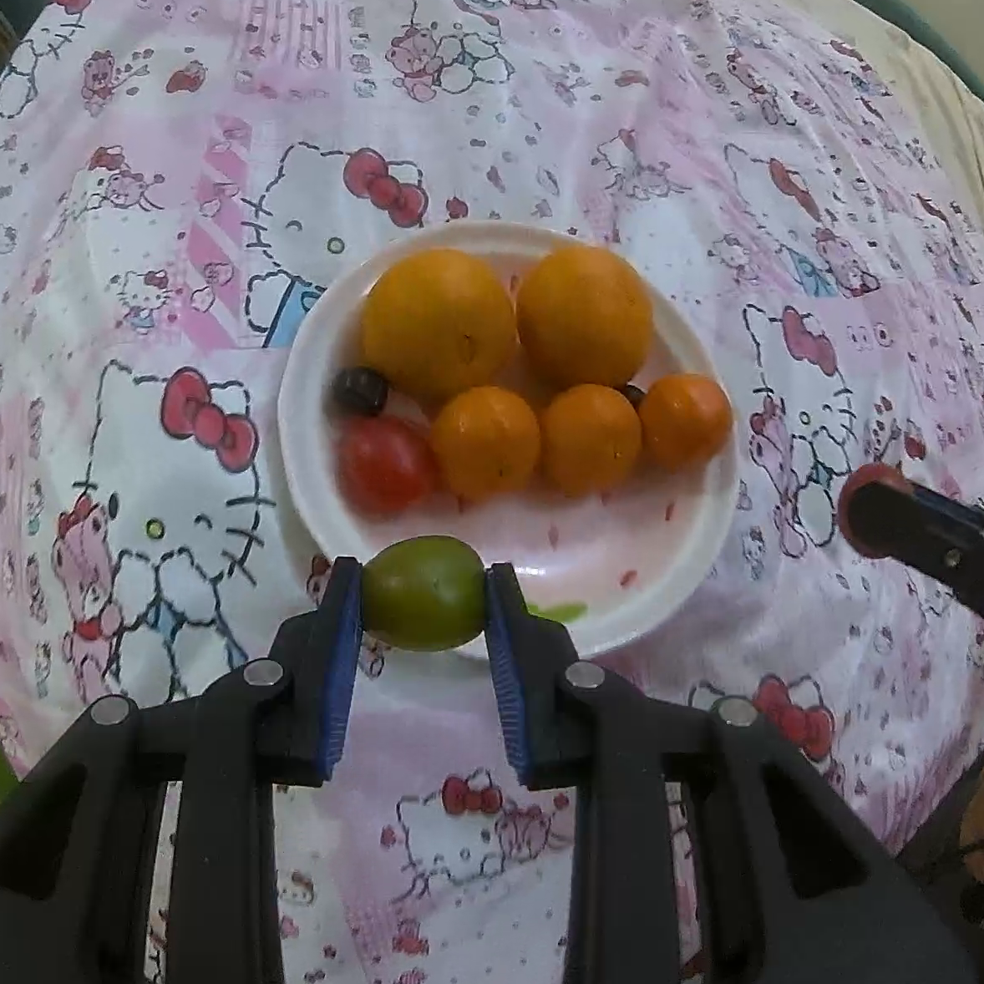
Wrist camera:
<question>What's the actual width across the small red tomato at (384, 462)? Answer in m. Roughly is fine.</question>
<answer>About 0.04 m</answer>
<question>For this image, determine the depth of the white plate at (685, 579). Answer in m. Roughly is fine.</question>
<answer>About 0.18 m</answer>
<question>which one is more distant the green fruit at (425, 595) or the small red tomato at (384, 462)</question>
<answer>The small red tomato</answer>
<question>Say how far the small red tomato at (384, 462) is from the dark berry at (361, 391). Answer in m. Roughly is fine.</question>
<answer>About 0.03 m</answer>
